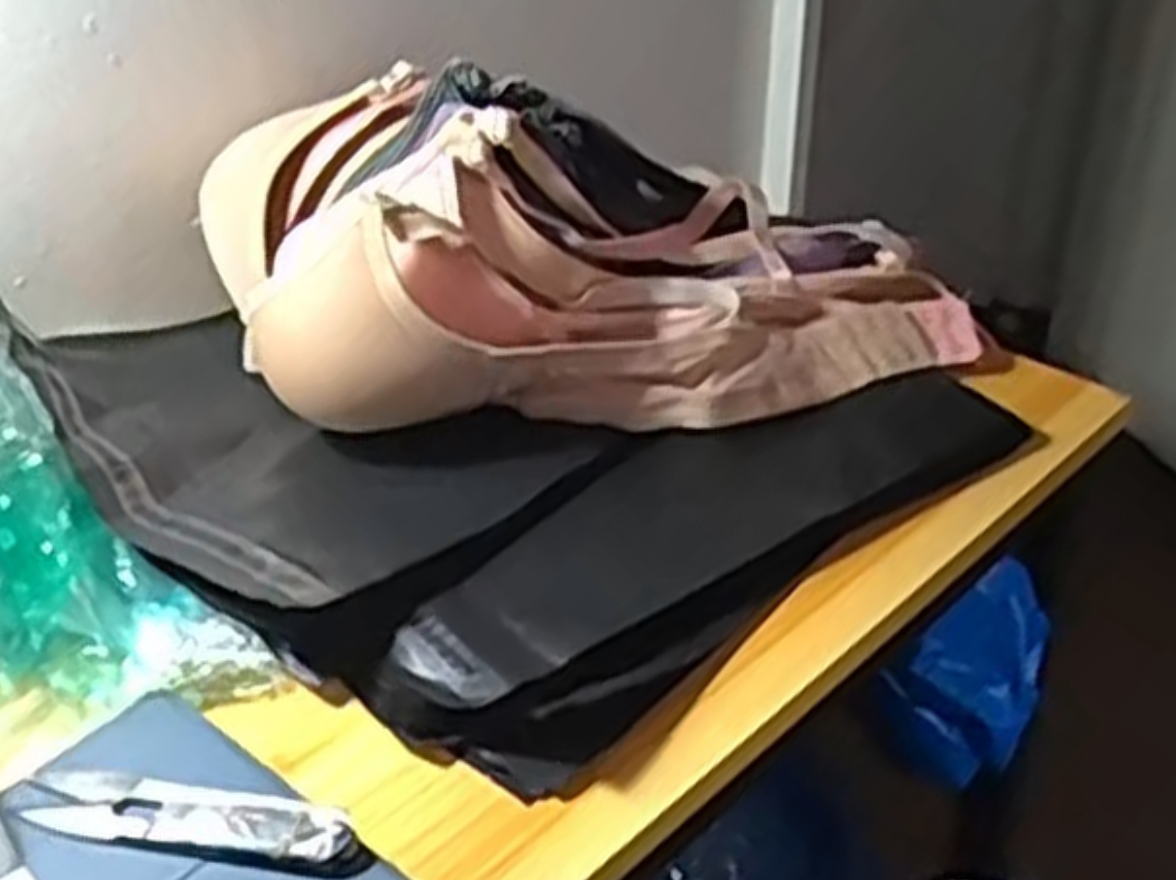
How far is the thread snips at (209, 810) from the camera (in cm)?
47.0
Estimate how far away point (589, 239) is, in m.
0.591
